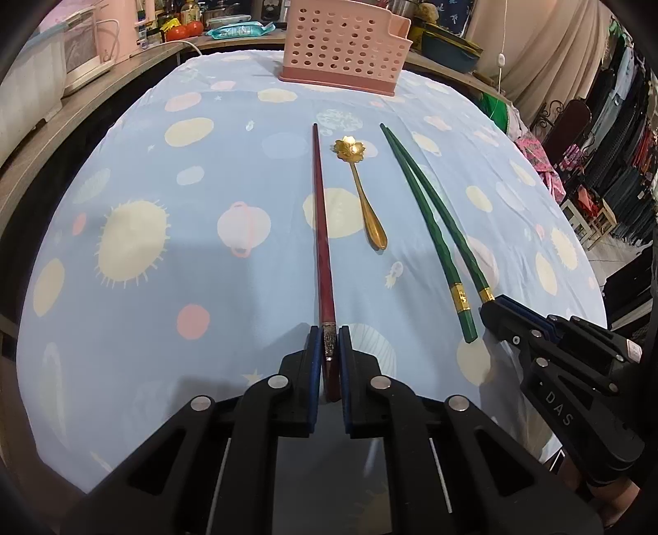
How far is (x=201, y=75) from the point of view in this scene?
0.281 meters

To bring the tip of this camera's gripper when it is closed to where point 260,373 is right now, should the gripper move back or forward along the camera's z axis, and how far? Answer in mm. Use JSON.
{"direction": "back", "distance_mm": 19}

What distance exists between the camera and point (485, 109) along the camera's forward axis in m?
0.742

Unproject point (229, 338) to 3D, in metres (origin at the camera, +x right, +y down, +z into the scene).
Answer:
(-0.051, 0.036, 0.117)

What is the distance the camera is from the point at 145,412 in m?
0.087

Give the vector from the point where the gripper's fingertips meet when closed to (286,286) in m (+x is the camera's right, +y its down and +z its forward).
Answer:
(-0.023, -0.024, 0.007)

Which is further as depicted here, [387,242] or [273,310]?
[387,242]

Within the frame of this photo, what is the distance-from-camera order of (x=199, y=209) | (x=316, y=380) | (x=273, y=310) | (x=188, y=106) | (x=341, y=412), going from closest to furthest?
(x=316, y=380) → (x=341, y=412) → (x=273, y=310) → (x=199, y=209) → (x=188, y=106)

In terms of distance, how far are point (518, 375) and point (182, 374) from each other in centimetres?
20.9

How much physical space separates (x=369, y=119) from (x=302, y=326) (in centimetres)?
24.4

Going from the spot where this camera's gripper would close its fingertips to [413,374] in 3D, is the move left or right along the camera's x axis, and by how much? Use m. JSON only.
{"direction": "right", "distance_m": 0.046}

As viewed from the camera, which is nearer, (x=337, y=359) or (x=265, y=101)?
(x=337, y=359)

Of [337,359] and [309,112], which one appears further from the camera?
[309,112]

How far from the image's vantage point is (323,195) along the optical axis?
17.7 cm

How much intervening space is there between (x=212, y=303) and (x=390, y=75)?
0.395 m

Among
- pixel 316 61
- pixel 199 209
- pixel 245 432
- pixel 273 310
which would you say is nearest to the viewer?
pixel 245 432

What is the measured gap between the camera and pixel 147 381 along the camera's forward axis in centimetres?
9.6

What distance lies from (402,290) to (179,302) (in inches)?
5.11

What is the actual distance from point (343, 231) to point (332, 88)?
0.862ft

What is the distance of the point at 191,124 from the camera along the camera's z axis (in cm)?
20.3

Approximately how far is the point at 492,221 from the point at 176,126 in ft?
1.101

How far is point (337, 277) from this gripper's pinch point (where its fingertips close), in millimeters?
33

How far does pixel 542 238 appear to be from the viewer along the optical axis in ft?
0.705

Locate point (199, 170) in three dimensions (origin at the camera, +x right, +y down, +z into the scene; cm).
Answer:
(-10.3, -7.6, 17.1)

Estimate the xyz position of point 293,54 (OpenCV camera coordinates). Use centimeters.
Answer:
(-5.1, -30.2, 26.2)

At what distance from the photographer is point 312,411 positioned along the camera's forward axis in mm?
66

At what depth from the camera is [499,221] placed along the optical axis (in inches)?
8.12
